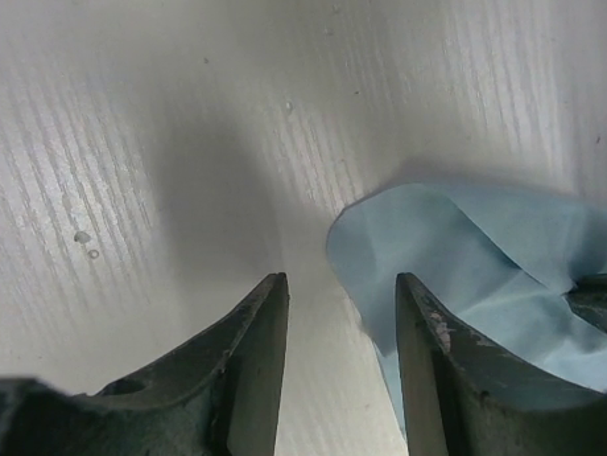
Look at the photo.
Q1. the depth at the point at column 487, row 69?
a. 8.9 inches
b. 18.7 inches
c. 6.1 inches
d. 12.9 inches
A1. c

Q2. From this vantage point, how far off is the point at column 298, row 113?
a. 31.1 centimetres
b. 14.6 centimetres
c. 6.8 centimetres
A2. b

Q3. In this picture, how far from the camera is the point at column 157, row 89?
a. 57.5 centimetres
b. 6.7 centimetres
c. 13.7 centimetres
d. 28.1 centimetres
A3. c

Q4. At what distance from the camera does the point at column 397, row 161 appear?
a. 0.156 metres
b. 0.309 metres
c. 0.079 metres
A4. a

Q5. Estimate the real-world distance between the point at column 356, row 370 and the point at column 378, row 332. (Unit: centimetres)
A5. 1.5 centimetres

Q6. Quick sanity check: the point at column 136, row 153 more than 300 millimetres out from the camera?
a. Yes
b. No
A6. b

